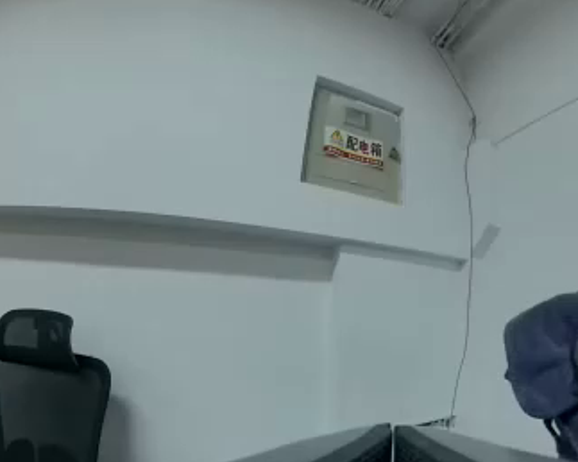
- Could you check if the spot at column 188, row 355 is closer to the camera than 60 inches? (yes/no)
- yes
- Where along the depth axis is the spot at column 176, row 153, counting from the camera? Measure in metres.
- 1.013 metres
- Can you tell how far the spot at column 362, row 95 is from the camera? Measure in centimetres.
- 128.8 centimetres
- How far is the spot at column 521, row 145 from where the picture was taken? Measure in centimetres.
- 101.2 centimetres
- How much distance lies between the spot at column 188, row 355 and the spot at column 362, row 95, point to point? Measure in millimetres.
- 1360 millimetres
